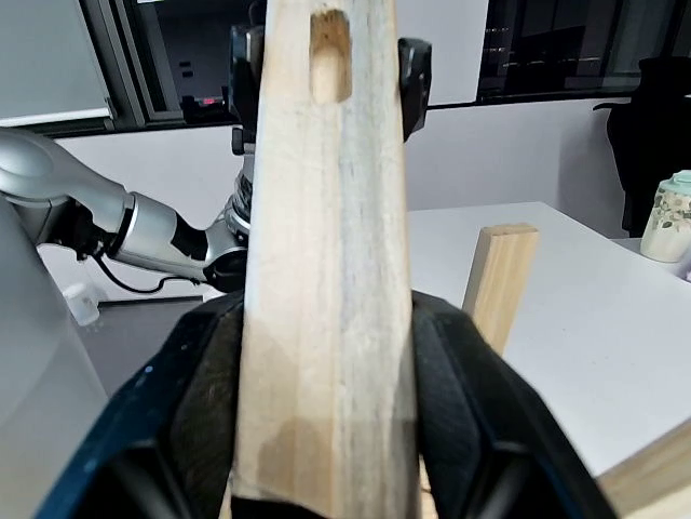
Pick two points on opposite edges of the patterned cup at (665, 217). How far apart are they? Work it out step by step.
Real size ≈ 14.8 cm
Endpoints: (665, 180), (665, 263)
Size in the image = 263 - 180 = 83 px
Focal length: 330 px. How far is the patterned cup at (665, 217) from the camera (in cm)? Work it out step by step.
Depth = focal length · real size / size in the image = 330 · 14.8 / 83 = 58.8 cm
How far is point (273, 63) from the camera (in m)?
0.10
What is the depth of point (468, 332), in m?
0.07
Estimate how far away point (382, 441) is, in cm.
6.7
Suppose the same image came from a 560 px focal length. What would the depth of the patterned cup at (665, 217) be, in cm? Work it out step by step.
Depth = focal length · real size / size in the image = 560 · 14.8 / 83 = 99.9 cm
